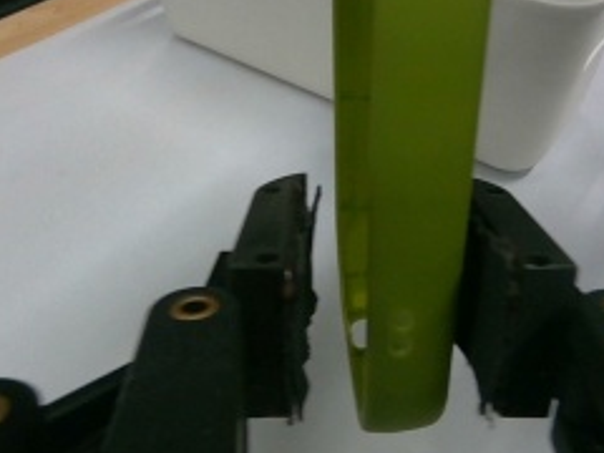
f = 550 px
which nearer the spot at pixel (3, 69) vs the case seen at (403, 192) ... the case seen at (403, 192)
